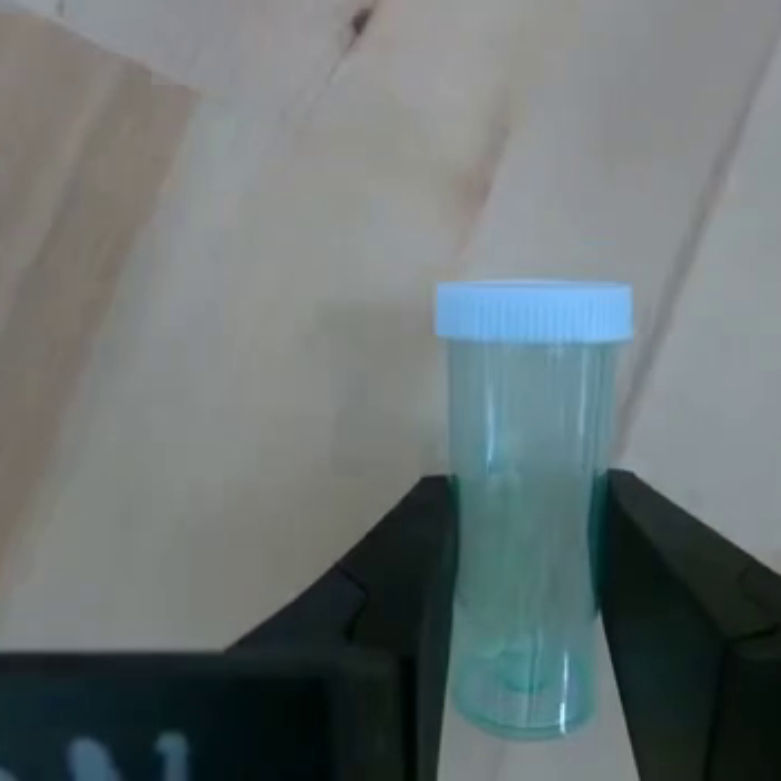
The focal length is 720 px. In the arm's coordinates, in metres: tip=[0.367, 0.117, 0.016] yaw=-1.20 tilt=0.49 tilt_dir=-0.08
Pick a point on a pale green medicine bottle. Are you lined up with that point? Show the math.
Pale green medicine bottle: pixel (532, 514)
Where the gripper would land: (517, 503)
Error right in the picture ≈ -0.002 m
Error up in the picture ≈ 0.000 m
Picture right, in the arm's axes = (cos(yaw), sin(yaw)) = (cos(-1.20), sin(-1.20)) = (0.362, -0.932)
Picture up, in the arm's axes = (-sin(yaw), cos(yaw)) = (0.932, 0.362)
Move = error right × picture right + error up × picture up = -0.002 × (0.362, -0.932) + 0.000 × (0.932, 0.362) = (-0.001, 0.002) m
New position = tip + move = (0.367, 0.117) + (-0.001, 0.002) = (0.366, 0.119) m
Distance to move = √((-0.001)² + 0.002²) = 0.002 m
Lined up (within 0.02 m)? 0.002 < 0.02, so yes
